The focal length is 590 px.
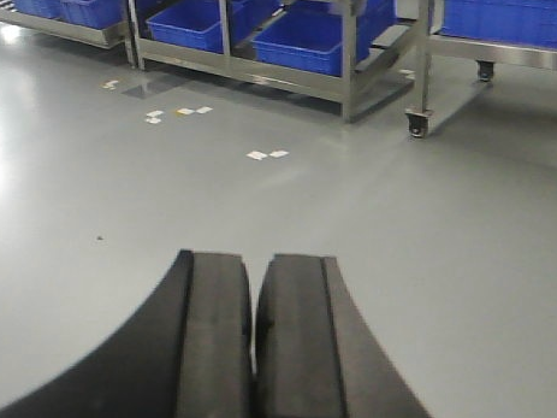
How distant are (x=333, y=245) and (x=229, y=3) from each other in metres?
1.31

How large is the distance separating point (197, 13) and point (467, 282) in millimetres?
2004

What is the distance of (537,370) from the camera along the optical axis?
1269 millimetres

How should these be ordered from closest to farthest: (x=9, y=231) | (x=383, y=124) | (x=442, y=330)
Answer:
(x=442, y=330) < (x=9, y=231) < (x=383, y=124)

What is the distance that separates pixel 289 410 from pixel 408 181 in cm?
188.4

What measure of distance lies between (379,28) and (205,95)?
2.663ft

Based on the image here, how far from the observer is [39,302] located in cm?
146.5

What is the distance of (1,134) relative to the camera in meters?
2.32

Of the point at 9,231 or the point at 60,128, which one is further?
the point at 60,128

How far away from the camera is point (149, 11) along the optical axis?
2.90 metres

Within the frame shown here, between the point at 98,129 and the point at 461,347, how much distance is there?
162.3 centimetres

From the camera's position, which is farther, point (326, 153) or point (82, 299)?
point (326, 153)

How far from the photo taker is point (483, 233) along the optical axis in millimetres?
1673

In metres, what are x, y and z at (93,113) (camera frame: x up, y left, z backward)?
(0.405, 0.791, -2.474)

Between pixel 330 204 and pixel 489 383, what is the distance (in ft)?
2.37

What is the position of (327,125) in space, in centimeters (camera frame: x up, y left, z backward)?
(32.1, -19.1, -229.1)

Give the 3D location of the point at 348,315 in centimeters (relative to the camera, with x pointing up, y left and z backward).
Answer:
(-1.8, -1.2, -10.6)

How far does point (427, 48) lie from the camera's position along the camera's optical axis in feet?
6.75

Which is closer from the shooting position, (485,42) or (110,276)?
(110,276)

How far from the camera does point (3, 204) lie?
186.4 cm

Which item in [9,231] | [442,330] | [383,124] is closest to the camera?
[442,330]

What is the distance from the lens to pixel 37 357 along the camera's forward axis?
1.32 metres

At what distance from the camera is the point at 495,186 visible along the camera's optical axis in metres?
1.88
